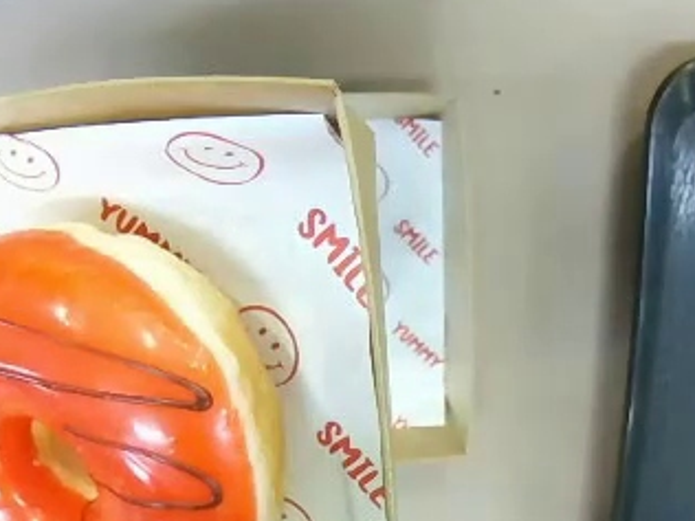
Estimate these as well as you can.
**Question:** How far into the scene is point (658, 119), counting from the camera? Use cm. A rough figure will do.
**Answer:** Its depth is about 28 centimetres.

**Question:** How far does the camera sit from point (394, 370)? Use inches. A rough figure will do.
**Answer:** The camera is 13 inches from point (394, 370).

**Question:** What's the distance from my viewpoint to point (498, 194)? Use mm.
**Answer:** That's 317 millimetres.

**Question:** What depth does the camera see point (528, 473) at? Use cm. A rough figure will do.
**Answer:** Its depth is about 34 centimetres.

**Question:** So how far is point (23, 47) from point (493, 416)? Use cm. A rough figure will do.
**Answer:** They're about 26 centimetres apart.

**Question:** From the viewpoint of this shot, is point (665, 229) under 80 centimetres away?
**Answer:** yes

